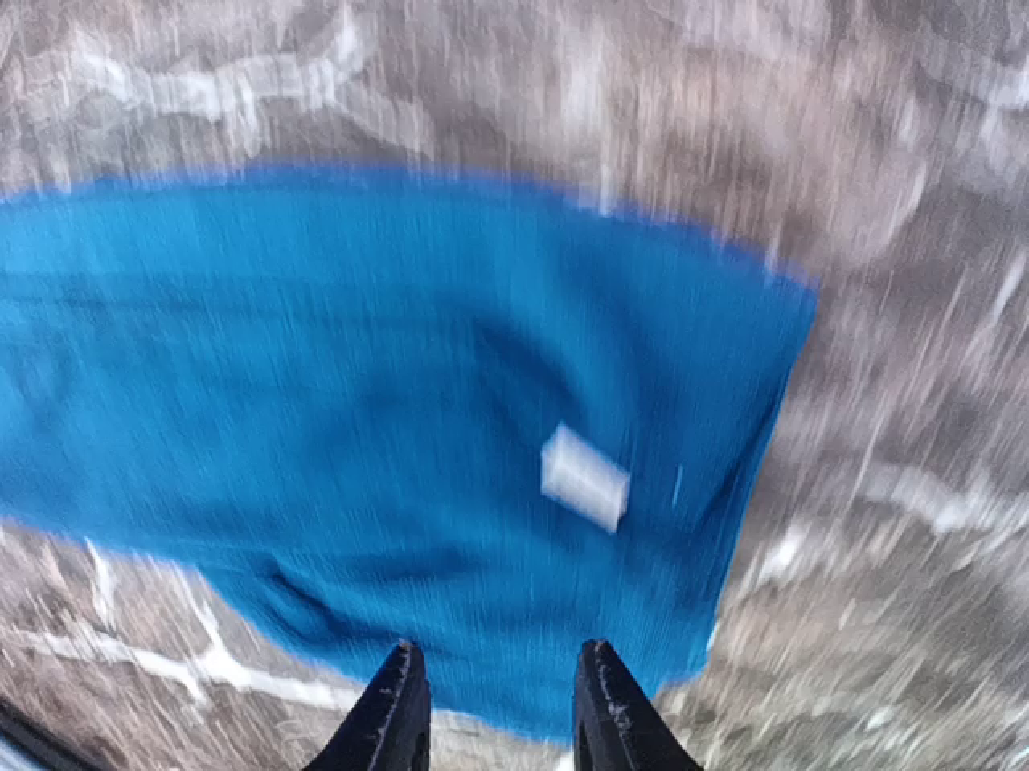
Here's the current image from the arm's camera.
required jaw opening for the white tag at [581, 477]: 18 mm
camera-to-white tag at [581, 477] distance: 154 mm
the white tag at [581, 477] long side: 30 mm
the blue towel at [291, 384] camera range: 163 mm
